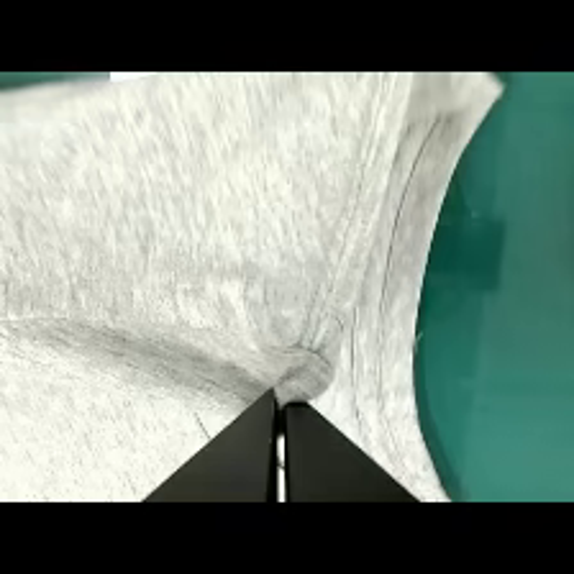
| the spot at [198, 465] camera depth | 11.8 cm |
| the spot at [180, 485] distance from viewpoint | 10.9 cm |
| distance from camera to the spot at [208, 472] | 11.5 cm |
